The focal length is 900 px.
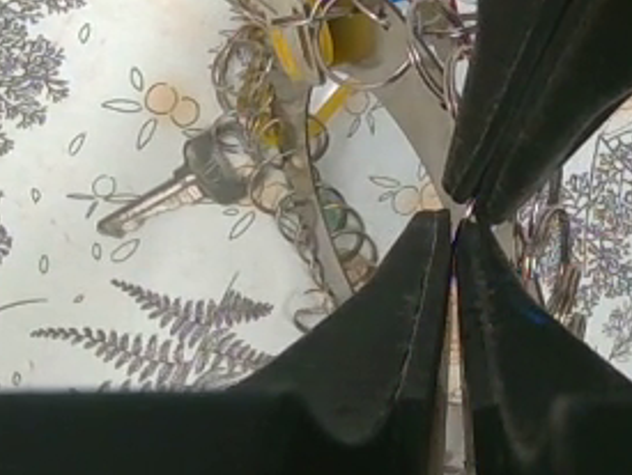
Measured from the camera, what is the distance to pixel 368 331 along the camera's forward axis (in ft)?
0.314

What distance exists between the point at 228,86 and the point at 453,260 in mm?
167

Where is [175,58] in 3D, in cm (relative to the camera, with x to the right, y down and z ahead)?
(-4.1, -5.4, 27.4)

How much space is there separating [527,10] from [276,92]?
179 millimetres

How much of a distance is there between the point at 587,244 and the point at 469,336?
22.0 centimetres

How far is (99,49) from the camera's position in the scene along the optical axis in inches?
10.70

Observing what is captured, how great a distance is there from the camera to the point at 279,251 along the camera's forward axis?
29.4 cm

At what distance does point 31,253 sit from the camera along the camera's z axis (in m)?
0.288

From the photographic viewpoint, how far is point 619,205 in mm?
300

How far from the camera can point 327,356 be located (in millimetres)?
90

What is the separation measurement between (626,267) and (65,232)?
0.603 ft

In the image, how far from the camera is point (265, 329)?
30.1 centimetres

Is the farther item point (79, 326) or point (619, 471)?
point (79, 326)

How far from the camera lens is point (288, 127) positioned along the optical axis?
278 millimetres

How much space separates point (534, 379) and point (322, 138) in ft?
0.675

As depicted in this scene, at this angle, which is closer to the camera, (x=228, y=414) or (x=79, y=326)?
(x=228, y=414)

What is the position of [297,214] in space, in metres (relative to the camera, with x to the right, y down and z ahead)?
(-0.005, -0.008, 0.290)

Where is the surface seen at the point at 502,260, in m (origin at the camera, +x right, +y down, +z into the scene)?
(0.025, 0.003, 0.120)

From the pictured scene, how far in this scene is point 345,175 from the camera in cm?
28.9

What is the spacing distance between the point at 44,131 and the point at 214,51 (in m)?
0.054
